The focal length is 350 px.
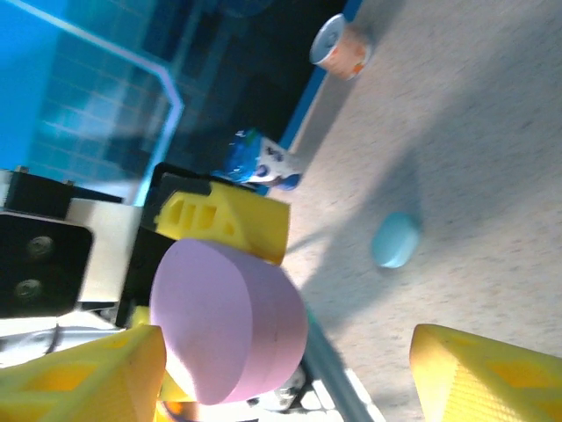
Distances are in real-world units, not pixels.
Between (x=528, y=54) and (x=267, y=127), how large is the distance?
469 millimetres

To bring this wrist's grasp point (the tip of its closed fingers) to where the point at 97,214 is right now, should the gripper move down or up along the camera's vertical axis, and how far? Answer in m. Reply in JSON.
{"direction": "up", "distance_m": 0.034}

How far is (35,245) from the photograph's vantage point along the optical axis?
5.39 inches

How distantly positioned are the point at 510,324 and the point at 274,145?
0.41m

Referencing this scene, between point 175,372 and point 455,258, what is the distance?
285 mm

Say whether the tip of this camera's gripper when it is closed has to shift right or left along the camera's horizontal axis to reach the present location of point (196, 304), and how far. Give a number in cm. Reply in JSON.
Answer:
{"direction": "left", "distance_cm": 2.6}

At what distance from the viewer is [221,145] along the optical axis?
0.68 metres

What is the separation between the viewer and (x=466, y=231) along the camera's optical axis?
310 millimetres

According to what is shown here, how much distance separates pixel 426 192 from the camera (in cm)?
36.1

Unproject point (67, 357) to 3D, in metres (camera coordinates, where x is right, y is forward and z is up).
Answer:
(-0.045, 0.072, -0.030)

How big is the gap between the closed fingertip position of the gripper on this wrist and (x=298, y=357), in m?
0.005

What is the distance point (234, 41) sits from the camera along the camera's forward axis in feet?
2.02

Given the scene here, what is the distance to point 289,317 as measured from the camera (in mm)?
90

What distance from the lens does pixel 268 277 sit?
9.3 centimetres

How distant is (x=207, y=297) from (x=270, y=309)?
0.79 inches

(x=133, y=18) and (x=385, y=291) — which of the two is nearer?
(x=385, y=291)

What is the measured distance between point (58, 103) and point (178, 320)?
61.0 centimetres

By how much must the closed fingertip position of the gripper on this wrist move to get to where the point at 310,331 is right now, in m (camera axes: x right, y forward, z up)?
(0.036, 0.360, -0.120)

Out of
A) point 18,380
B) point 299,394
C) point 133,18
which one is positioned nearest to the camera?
point 18,380

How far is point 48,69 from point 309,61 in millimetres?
451

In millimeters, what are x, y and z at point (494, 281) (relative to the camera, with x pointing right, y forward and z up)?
(173, 277, -55)

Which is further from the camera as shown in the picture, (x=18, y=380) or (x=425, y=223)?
(x=425, y=223)

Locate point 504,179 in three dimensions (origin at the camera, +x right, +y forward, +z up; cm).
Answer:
(19.2, 29.4, 3.0)

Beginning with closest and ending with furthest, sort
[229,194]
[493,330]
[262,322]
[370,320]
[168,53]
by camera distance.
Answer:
1. [262,322]
2. [229,194]
3. [493,330]
4. [370,320]
5. [168,53]

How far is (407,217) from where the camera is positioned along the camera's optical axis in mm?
344

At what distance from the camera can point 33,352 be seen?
35.8 cm

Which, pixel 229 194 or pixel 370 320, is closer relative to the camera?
pixel 229 194
